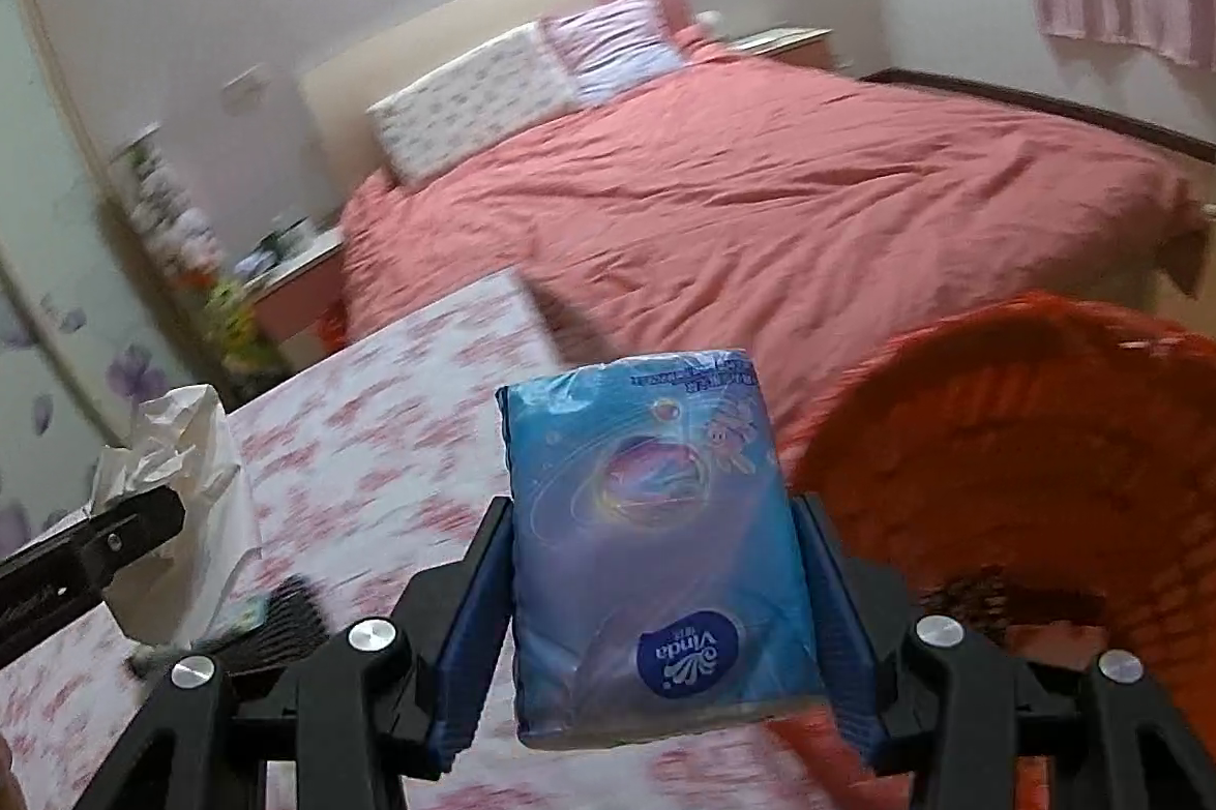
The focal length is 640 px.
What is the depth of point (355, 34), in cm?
190.2
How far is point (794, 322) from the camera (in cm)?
75.9
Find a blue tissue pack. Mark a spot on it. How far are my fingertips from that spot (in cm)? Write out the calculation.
Where the fingertips would meet: at (666, 529), depth ≈ 12.9 cm
Blue tissue pack: at (662, 601), depth ≈ 9.6 cm
Ahead = object depth − fingertip depth = 9.6 − 12.9 = -3.3 cm
Right of the fingertips ≈ -0.1 cm
Down from the fingertips ≈ 0.3 cm
Total distance = √(ahead² + right² + down²) = √((-3.3)² + (-0.1)² + 0.3²) = 3.3 cm
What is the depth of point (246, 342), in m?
1.99
